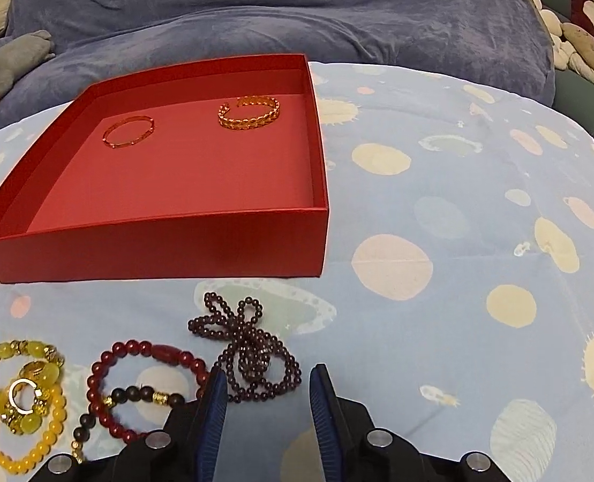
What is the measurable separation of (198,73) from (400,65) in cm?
66.4

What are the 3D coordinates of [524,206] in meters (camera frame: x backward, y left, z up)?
(-0.228, -0.188, 0.037)

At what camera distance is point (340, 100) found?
1.080ft

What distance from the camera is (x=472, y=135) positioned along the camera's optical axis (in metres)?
0.298

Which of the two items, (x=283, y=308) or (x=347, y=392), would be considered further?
(x=283, y=308)

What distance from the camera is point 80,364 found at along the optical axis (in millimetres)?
143

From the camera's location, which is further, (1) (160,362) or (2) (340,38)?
(2) (340,38)

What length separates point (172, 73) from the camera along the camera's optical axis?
30.4 centimetres

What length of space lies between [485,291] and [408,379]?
0.076 m

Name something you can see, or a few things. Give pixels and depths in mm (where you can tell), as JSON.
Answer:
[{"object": "purple bead strand", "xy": [252, 351]}, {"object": "red box", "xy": [161, 252], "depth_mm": 159}, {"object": "thin red bangle", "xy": [129, 131]}, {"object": "gold ring", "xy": [22, 407]}, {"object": "gold chain bangle", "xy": [249, 113]}]

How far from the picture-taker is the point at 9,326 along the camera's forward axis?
0.155 meters

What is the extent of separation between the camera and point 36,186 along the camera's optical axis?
0.224 meters

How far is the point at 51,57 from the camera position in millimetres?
919

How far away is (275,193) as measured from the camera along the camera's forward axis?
0.737 ft

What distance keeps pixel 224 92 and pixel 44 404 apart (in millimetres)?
324

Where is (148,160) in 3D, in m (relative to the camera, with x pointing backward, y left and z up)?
(-0.261, 0.125, 0.073)

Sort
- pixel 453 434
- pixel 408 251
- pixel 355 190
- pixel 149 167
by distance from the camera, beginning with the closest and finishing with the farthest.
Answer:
pixel 453 434 → pixel 408 251 → pixel 355 190 → pixel 149 167

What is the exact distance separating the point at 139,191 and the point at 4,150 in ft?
1.093
